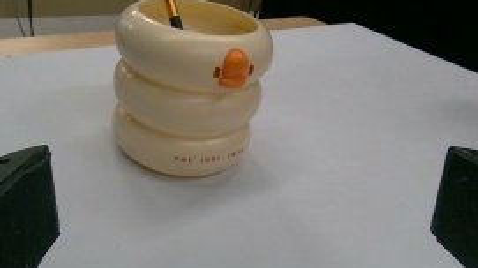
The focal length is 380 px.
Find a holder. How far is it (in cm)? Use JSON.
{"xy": [191, 85], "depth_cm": 21.9}
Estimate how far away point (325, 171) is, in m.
0.297
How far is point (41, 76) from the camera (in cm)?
35.4
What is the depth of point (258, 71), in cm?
23.2
